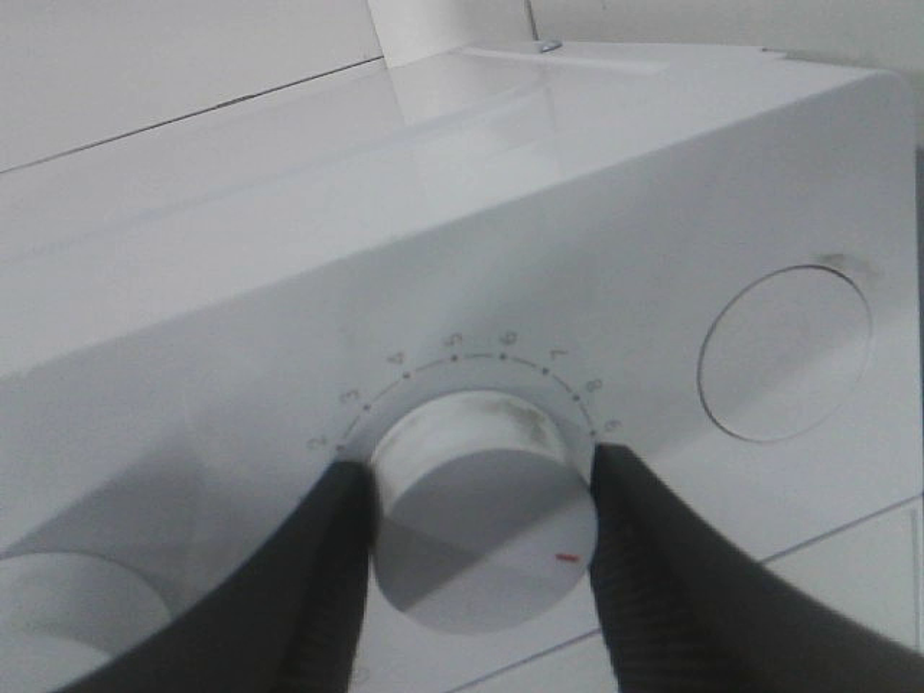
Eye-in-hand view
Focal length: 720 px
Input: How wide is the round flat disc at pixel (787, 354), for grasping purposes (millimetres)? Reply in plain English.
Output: 35 millimeters wide.
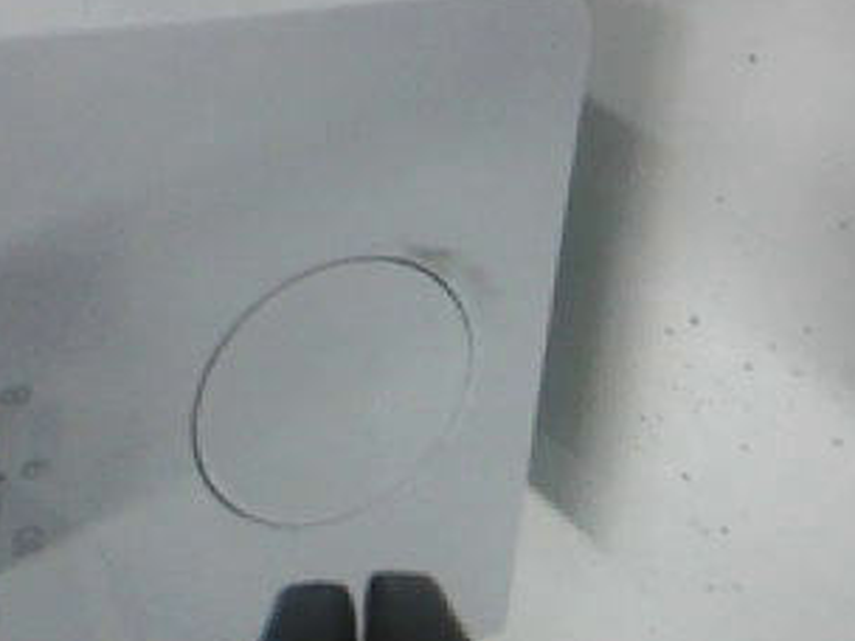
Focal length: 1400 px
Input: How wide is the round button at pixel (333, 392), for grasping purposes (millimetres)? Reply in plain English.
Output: 35 millimeters wide.
